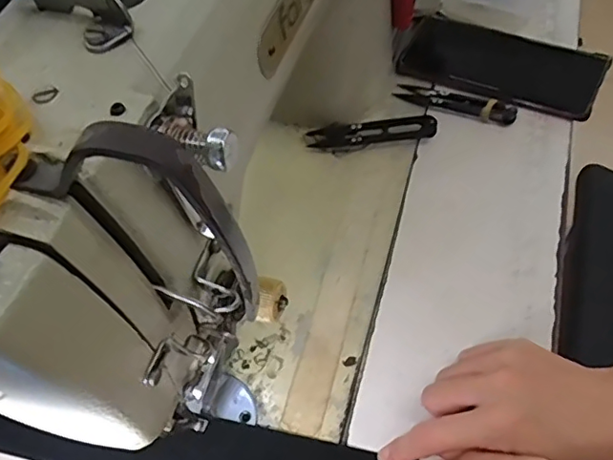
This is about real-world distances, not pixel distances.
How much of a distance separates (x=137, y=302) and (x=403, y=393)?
0.203 meters

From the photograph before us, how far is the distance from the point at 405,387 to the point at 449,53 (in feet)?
1.130

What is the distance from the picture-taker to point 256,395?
1.140 ft

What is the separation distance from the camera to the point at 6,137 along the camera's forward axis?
16.2 cm

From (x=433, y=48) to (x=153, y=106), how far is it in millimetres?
431

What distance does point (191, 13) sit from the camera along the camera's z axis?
0.205 m

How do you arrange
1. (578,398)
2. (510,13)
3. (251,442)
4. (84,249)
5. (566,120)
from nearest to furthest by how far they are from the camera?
(84,249), (578,398), (251,442), (566,120), (510,13)

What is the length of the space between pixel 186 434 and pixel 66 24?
0.758 ft

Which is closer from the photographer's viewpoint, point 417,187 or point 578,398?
point 578,398

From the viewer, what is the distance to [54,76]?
18.8 cm

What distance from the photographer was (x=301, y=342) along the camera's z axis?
1.197 ft

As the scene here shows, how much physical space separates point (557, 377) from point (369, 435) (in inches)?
4.47

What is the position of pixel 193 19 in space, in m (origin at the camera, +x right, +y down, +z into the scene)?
(-0.038, -0.072, 0.205)

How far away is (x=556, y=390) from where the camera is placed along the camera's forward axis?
0.906 feet

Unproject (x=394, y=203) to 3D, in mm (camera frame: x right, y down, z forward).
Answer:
(67, -19, 424)

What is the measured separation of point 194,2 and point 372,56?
0.854 feet

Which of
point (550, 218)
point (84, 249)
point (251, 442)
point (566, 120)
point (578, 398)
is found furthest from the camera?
point (566, 120)

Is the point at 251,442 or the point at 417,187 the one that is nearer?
the point at 251,442

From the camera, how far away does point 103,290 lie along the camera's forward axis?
0.566 feet

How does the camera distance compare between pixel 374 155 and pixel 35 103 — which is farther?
pixel 374 155

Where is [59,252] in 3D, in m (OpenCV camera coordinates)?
(-0.067, 0.007, 0.156)

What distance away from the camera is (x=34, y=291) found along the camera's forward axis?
0.149 metres

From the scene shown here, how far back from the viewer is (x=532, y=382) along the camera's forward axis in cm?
27.7
